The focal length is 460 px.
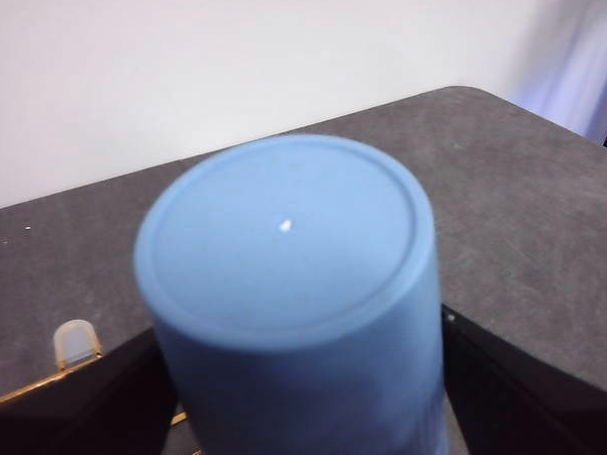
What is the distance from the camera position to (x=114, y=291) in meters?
0.471

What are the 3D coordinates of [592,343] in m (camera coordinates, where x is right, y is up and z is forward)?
(0.267, -0.108, 0.421)

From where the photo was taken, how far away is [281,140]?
10.1 cm

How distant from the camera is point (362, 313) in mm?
73

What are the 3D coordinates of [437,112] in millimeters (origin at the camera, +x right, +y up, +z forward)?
(230, 197, 784)

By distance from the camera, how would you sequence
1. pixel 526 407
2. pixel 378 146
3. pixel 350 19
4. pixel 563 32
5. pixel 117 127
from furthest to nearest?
pixel 563 32 > pixel 378 146 > pixel 350 19 > pixel 117 127 > pixel 526 407

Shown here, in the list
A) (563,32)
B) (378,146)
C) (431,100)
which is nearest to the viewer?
(378,146)

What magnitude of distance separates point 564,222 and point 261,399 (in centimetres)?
58.5

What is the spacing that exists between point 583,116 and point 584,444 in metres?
1.260

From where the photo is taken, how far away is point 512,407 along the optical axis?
0.293 feet

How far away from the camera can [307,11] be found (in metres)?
0.603

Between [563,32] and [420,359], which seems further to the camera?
[563,32]

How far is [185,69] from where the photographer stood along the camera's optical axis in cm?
56.5

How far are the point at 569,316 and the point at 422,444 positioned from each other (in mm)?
421

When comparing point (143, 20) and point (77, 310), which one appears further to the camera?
point (143, 20)

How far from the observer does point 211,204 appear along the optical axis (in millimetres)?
91

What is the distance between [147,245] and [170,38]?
20.39 inches

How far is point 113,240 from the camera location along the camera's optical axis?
0.530 meters

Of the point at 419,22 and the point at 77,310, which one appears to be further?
the point at 419,22

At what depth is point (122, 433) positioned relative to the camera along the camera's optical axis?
9.3 cm

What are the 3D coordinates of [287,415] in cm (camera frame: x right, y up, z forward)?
(-0.3, -3.2, 7.9)

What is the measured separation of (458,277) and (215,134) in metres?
0.372

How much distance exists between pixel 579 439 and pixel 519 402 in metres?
0.016
